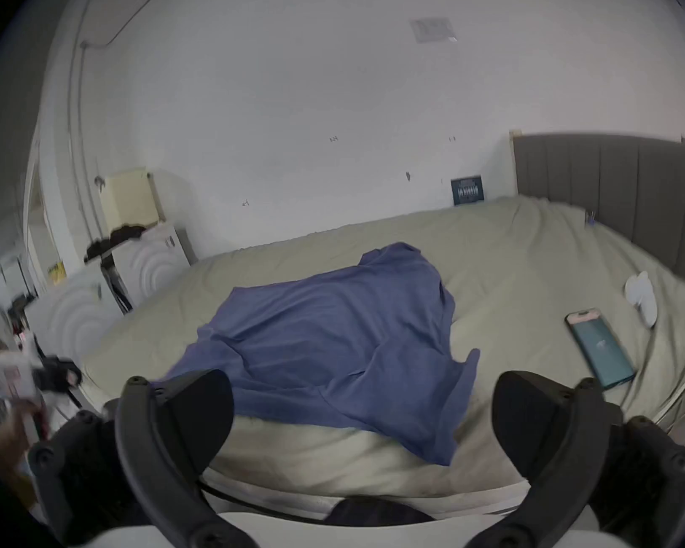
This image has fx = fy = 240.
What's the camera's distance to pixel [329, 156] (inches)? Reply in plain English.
Pixel [329, 156] sits 46.5 inches from the camera.
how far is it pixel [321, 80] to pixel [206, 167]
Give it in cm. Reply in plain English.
The vector from pixel [321, 80] to pixel [206, 167] has a length of 91.1 centimetres.
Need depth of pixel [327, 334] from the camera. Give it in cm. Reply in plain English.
Pixel [327, 334] has a depth from the camera of 47.4 centimetres.
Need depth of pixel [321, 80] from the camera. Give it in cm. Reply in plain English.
Pixel [321, 80] is at a depth of 99.1 centimetres.
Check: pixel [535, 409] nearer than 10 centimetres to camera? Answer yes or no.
Yes
